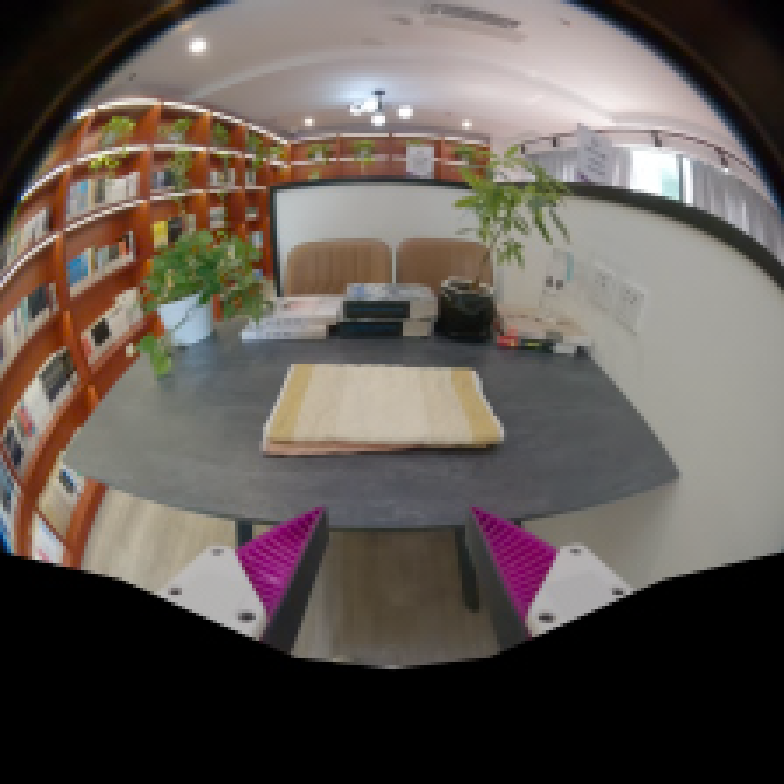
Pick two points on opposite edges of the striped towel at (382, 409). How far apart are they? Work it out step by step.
True size ~ 32.4 cm
Edge pixels: (274, 409), (491, 409)
Apparent size = 491 - 274 = 217 px
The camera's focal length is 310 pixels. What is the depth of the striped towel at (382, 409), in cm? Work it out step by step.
Depth = focal length * true size / apparent size = 310 * 32.4 / 217 = 46.3 cm
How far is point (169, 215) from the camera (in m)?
1.563
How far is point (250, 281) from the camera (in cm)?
63.8
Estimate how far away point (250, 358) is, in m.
0.595
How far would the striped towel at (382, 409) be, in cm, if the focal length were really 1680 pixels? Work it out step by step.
Depth = focal length * true size / apparent size = 1680 * 32.4 / 217 = 250.8 cm
